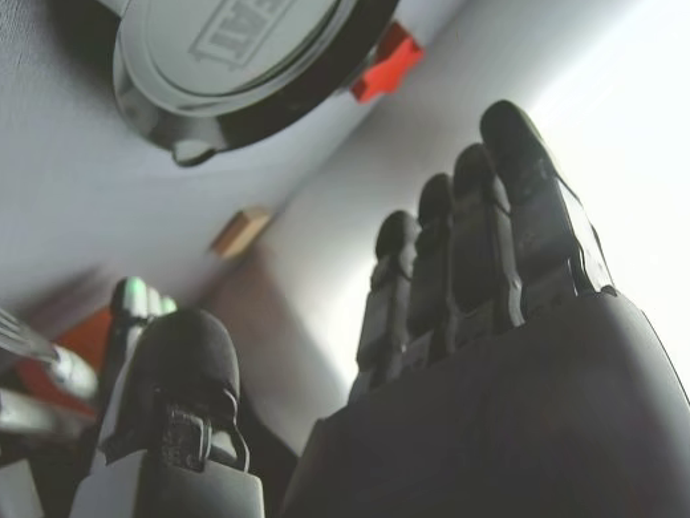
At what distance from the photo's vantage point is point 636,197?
0.35 m

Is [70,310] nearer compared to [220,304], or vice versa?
[70,310]

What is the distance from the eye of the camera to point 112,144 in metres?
0.25

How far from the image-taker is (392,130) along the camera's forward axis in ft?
1.38

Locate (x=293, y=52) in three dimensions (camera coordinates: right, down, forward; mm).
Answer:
(-28, -118, 269)

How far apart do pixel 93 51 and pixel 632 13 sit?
34.0cm

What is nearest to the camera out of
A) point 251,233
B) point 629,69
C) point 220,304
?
point 629,69

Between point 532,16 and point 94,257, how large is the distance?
1.206 ft

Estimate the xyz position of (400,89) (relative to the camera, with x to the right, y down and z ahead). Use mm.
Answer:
(50, -150, 401)

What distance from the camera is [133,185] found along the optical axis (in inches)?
11.32

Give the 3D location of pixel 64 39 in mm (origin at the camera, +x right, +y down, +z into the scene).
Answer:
(-104, -82, 183)

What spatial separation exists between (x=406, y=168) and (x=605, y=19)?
0.19 metres

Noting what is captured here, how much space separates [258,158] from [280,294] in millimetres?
216

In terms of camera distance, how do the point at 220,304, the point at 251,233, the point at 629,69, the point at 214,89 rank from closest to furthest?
the point at 214,89
the point at 629,69
the point at 251,233
the point at 220,304

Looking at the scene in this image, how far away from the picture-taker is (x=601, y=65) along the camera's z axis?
32.6 centimetres

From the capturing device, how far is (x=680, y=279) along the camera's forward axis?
13.79 inches

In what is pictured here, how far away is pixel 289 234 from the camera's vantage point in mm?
503

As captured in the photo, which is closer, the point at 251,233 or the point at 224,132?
the point at 224,132

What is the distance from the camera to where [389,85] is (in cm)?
34.9

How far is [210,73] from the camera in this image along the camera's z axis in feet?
0.79

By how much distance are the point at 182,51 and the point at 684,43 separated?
332 mm

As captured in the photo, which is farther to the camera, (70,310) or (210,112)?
(70,310)

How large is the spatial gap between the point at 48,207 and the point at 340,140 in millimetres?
250
